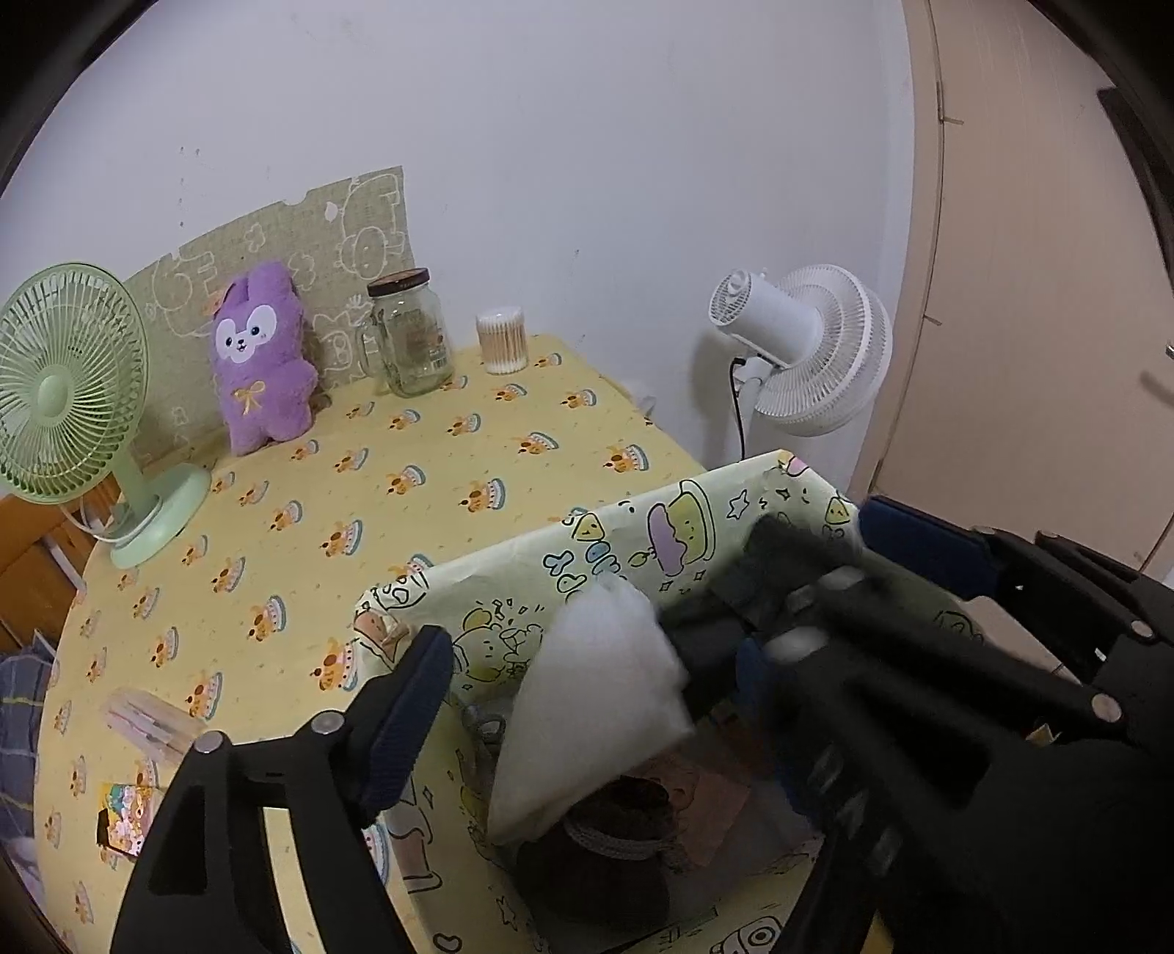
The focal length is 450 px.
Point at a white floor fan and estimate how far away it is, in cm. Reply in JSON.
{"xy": [808, 346], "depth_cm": 58.0}
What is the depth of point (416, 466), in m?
0.378
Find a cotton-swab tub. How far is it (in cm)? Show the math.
Position in the image: (503, 342)
Edges: (479, 346), (527, 338)
Size in the image = √((527 − 479)² + (346 − 338)²) = 49 px
Actual size ≈ 5.7 cm
Distance = focal length × actual size ÷ size in the image = 450 × 5.7 ÷ 49 = 52.3 cm
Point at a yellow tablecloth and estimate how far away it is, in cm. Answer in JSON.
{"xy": [412, 470], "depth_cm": 37.4}
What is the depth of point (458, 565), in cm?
15.3
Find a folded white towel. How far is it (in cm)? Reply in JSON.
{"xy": [595, 705], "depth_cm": 13.5}
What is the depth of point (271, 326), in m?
0.385
